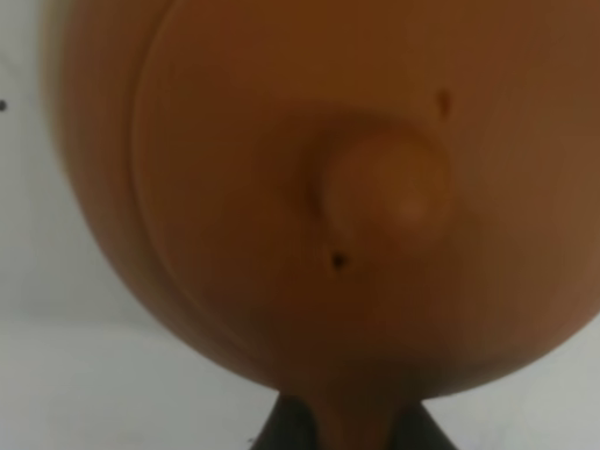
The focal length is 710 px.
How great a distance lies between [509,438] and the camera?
187 mm

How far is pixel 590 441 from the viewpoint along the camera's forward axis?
18.7 centimetres

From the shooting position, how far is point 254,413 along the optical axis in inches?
6.99

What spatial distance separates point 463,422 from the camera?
185 millimetres

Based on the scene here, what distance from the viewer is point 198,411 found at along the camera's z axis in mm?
177

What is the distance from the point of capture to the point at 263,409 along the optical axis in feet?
0.582

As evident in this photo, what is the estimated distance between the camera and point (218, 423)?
17.9 centimetres

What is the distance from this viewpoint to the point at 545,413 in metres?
0.184

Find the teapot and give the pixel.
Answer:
[385,181]
